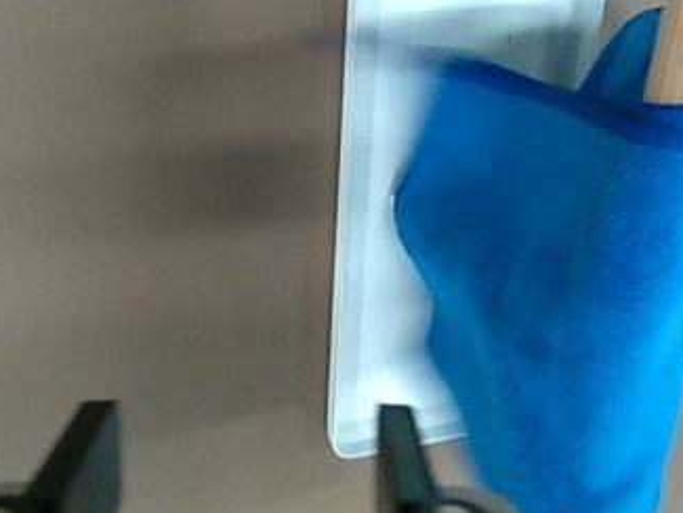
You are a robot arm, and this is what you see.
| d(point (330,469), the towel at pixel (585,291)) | 199 millimetres |
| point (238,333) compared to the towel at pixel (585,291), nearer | the towel at pixel (585,291) |
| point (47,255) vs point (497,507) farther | point (47,255) |
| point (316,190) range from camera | 321 millimetres |
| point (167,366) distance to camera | 330 millimetres |
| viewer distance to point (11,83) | 263 millimetres |
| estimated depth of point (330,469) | 384 millimetres |
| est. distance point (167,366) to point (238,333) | 31 millimetres |
